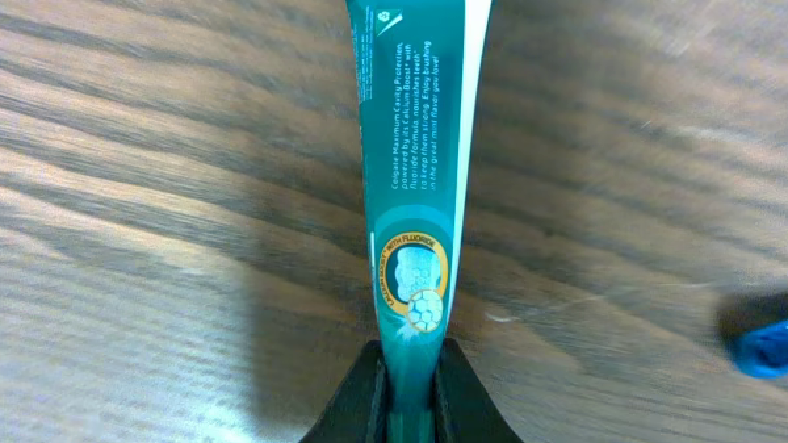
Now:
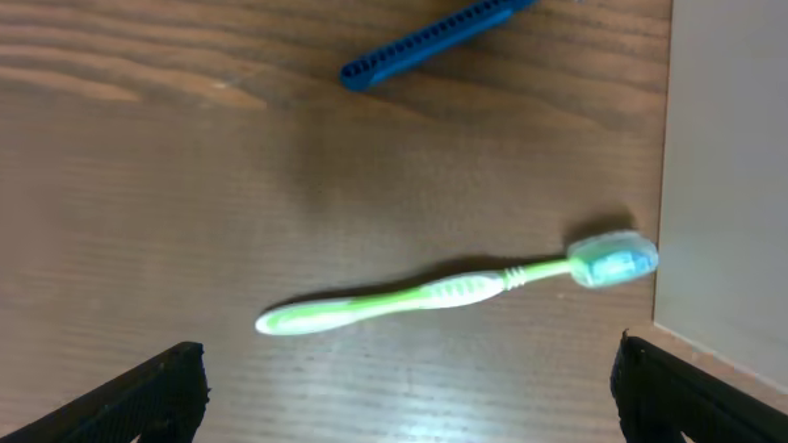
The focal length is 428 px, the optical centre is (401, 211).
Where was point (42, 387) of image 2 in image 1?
out of view
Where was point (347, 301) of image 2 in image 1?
out of view
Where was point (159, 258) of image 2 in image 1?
out of view
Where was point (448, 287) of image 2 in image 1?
out of view
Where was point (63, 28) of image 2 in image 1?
[236, 160]
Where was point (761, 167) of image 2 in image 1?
out of view
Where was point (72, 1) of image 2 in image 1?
[263, 117]
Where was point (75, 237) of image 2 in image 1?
out of view
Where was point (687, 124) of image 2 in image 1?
out of view
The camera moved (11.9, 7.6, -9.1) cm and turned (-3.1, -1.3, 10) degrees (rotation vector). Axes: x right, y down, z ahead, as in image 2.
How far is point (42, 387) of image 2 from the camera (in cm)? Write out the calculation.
Same point in image 1: out of view, so can't triangulate
Depth by eye ~ 21.0 cm
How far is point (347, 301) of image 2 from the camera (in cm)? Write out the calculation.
Same point in image 1: out of view, so can't triangulate
Depth by eye ~ 20.3 cm
